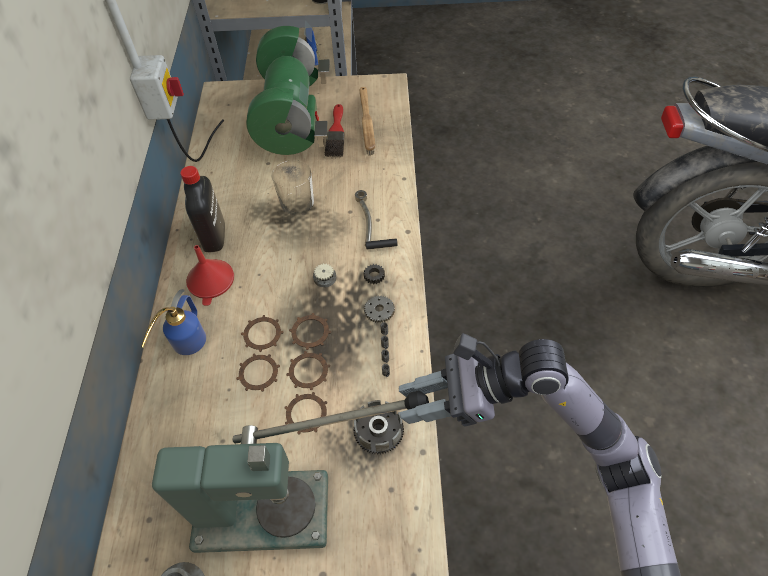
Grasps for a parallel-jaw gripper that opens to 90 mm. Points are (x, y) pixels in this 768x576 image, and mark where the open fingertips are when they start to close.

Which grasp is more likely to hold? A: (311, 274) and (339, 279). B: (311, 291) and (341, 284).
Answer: A

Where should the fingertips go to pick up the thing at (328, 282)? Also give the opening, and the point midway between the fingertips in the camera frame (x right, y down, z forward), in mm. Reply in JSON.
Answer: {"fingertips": [[309, 281], [339, 275]], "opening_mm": 73, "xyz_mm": [-143, -23, 1473]}

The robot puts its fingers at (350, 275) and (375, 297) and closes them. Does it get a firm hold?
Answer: No

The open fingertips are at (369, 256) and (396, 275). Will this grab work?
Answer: No

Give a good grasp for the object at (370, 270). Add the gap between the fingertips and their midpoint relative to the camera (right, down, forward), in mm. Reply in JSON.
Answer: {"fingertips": [[358, 277], [389, 275]], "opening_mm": 75, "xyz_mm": [-24, -29, 1478]}

